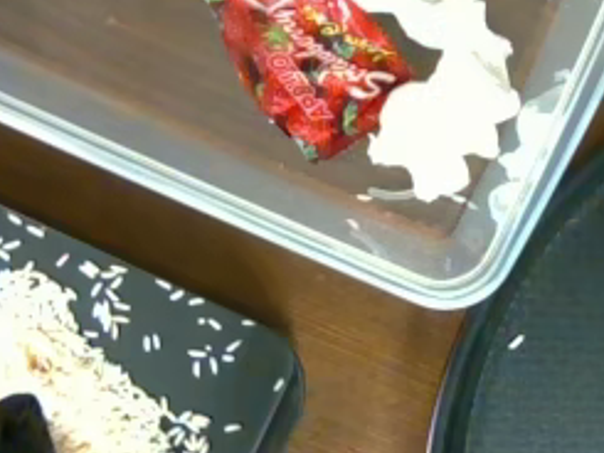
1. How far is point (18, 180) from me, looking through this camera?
33.9 centimetres.
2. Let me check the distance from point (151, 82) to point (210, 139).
3.3 centimetres.
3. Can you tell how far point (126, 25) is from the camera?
33.0 centimetres.
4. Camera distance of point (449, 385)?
30.4 centimetres.
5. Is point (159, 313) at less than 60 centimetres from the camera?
Yep.
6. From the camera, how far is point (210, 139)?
32.8 centimetres.
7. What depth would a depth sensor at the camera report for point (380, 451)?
32.6 centimetres.
